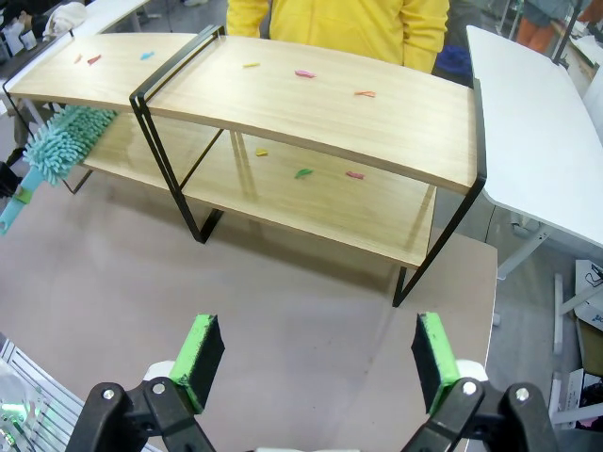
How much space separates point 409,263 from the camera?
47.3 centimetres

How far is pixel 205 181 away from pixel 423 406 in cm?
53.6

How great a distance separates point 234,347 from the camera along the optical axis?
22.25 inches

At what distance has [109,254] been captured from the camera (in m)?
0.652

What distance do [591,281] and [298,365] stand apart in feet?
5.406

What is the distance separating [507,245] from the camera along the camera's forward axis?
1465 mm

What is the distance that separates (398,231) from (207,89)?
0.336 meters

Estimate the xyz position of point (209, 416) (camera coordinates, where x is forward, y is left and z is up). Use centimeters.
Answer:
(49.9, 15.5, -30.8)

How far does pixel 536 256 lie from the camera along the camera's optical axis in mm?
1470

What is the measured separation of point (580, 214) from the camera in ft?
2.327

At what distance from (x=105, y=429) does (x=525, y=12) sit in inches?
104.46

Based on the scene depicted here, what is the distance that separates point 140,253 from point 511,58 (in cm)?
153.6

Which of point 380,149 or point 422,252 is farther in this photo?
point 422,252

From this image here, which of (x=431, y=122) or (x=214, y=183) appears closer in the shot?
(x=431, y=122)

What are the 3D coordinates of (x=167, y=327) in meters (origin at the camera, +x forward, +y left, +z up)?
(0.579, 0.250, -0.175)

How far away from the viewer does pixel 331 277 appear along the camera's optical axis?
637 millimetres

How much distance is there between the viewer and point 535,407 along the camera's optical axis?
0.259 ft

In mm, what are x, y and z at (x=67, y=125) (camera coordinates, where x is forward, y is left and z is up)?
(521, 450, 205)

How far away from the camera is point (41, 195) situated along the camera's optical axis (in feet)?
2.421

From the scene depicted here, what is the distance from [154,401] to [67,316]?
66.4 cm

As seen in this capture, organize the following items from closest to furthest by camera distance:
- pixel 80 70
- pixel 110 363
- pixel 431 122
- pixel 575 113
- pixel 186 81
1. pixel 431 122
2. pixel 186 81
3. pixel 80 70
4. pixel 110 363
5. pixel 575 113

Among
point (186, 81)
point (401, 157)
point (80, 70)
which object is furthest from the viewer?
point (80, 70)

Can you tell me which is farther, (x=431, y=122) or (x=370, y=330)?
(x=370, y=330)
